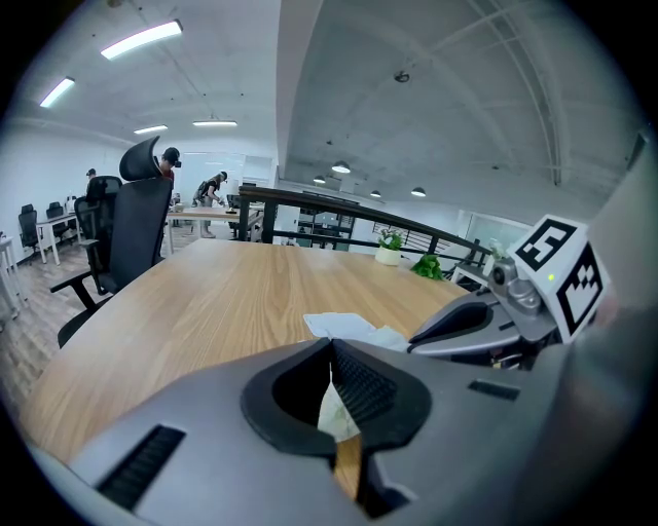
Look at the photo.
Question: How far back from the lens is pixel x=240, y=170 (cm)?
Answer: about 416.0 cm

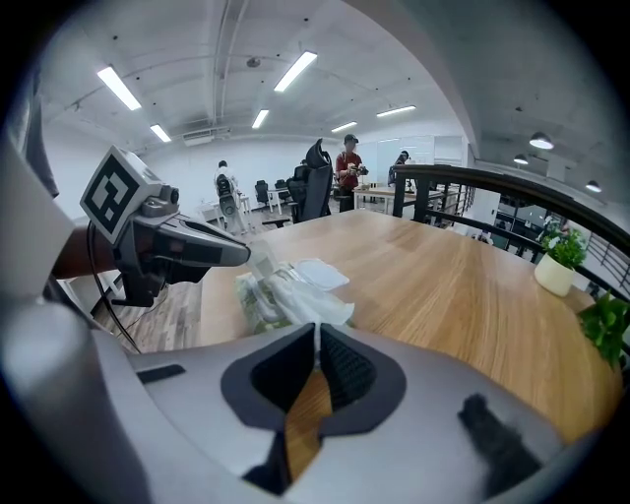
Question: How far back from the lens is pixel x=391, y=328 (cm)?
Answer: about 18.8 cm

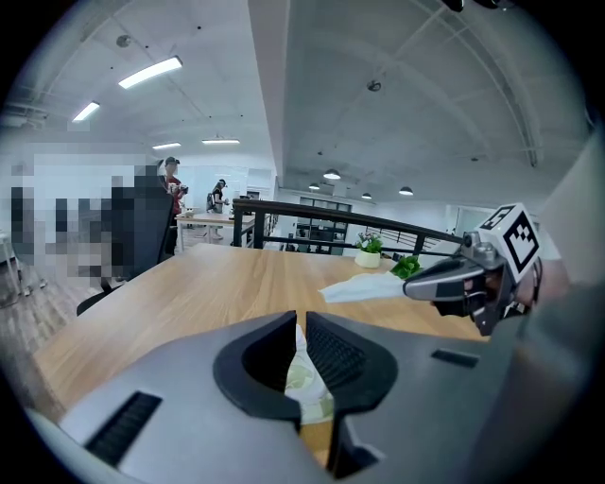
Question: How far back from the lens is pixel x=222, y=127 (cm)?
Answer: about 356.8 cm

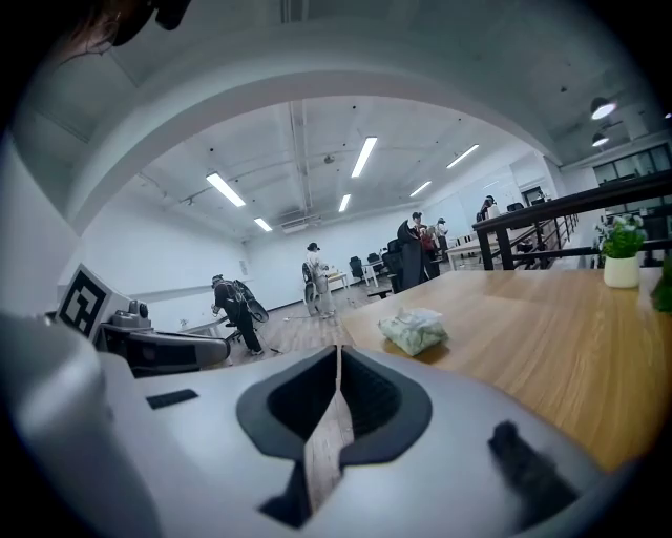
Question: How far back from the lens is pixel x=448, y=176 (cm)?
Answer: about 460.1 cm

